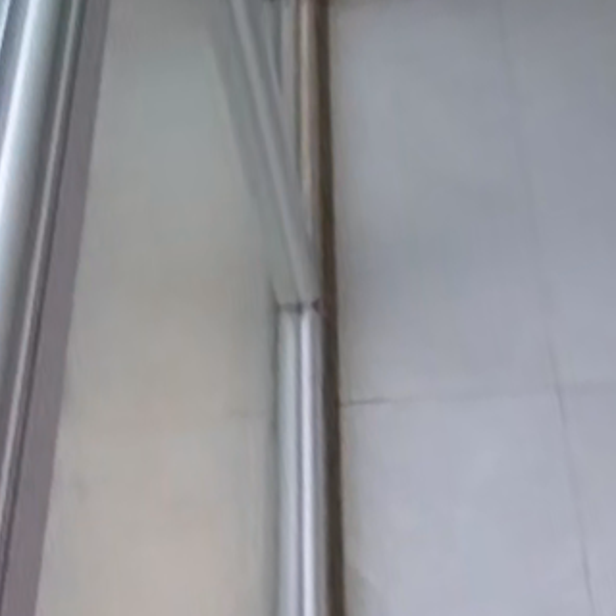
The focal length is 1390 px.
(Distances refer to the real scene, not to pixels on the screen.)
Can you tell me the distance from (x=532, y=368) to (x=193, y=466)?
1.521ft

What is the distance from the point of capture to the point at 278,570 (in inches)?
72.28

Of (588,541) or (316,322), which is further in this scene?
(316,322)

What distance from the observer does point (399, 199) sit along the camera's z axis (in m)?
2.00

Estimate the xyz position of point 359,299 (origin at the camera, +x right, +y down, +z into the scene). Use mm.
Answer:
(69, -12, 1876)

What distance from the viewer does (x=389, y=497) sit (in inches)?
67.90

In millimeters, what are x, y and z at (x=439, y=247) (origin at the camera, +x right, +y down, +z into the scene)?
(185, -85, 1937)

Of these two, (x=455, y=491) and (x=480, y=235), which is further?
(x=480, y=235)

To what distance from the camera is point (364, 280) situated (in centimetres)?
189.8

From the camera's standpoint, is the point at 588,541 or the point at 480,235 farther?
the point at 480,235

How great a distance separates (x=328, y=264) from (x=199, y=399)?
266mm

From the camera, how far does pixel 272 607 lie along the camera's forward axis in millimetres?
1816

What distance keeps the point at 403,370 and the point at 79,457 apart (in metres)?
0.43

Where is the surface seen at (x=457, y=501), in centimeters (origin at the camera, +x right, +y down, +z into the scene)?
(18.6, 24.0, 172.5)

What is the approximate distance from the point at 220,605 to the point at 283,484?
17.7 cm

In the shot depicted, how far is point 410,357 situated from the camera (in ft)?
5.99

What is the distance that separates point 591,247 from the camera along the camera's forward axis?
1941mm

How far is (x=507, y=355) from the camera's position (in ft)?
6.03

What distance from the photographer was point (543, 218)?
199.1 centimetres

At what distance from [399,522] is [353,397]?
0.566 ft

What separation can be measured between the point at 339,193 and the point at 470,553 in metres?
0.58
